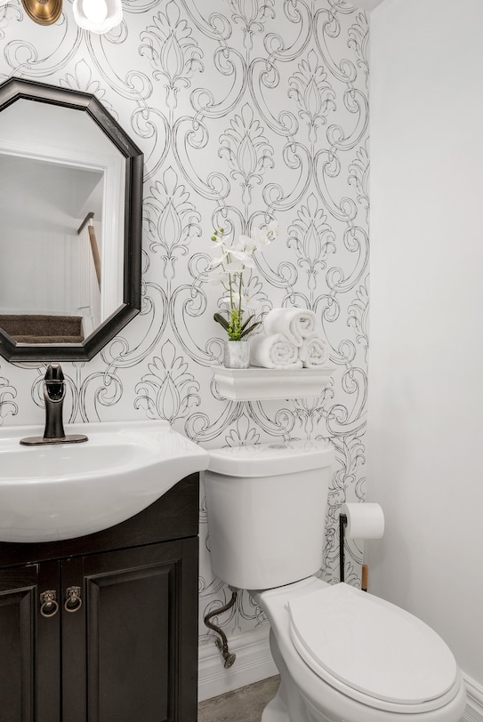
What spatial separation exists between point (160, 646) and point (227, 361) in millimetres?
798

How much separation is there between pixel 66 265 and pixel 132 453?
58 centimetres

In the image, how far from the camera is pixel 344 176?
73.8 inches

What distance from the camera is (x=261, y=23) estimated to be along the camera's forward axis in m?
1.69

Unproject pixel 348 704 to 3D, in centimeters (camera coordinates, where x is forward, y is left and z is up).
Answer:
(106, -23, -73)

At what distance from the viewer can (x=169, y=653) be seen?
1.21 meters

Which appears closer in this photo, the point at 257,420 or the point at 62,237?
the point at 62,237

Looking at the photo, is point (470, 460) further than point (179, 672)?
Yes

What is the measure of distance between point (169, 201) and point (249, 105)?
0.47m

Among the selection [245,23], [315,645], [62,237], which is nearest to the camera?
[315,645]

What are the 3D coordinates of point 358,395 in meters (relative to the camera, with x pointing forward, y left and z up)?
(1.94, -0.46, -0.13)

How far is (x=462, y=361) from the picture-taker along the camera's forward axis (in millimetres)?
1558

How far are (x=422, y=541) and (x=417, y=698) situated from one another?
0.73 m

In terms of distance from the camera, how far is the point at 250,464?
4.68 ft

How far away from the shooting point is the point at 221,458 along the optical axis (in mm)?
1450

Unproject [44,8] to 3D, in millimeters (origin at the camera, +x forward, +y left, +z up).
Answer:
(1220, 503, 902)

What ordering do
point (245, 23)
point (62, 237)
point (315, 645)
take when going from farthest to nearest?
point (245, 23)
point (62, 237)
point (315, 645)

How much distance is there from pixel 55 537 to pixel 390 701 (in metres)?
0.77

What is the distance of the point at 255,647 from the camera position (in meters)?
1.75

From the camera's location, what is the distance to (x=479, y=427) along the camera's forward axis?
4.95 ft

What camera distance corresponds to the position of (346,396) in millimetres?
1908

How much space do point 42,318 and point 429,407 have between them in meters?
1.28

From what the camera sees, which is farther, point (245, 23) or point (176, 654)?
point (245, 23)
